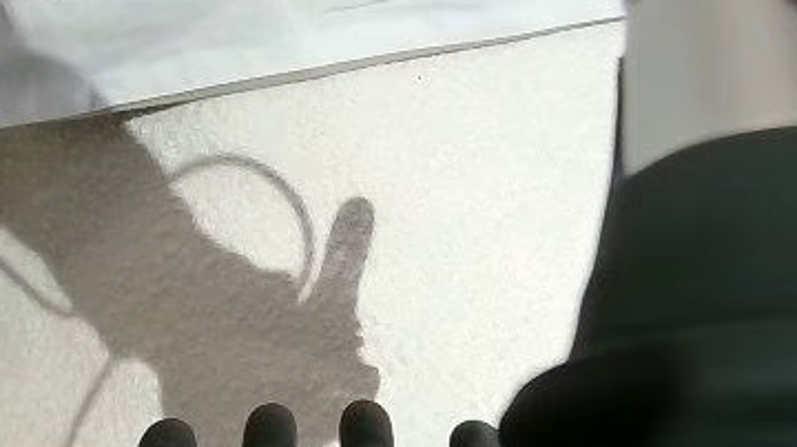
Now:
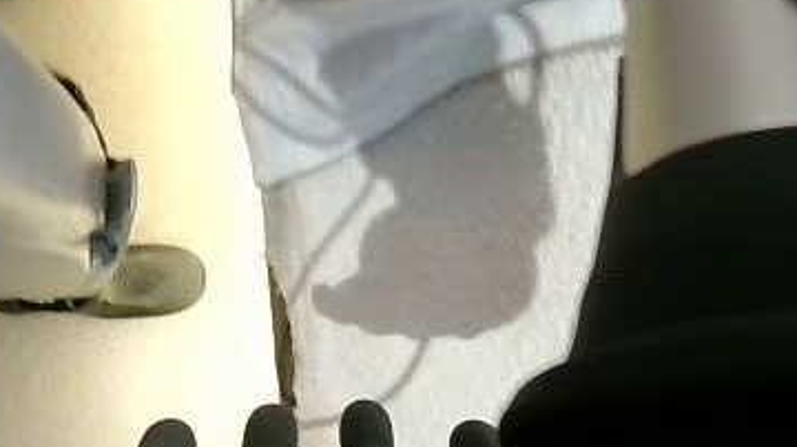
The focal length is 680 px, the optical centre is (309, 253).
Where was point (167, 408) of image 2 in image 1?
out of view
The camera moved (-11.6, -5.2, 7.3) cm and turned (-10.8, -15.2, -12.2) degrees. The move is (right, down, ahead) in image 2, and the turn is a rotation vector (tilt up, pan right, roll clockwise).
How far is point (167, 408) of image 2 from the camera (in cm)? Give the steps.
Match in image 1: out of view, so can't triangulate
Depth by eye ≈ 55.0 cm
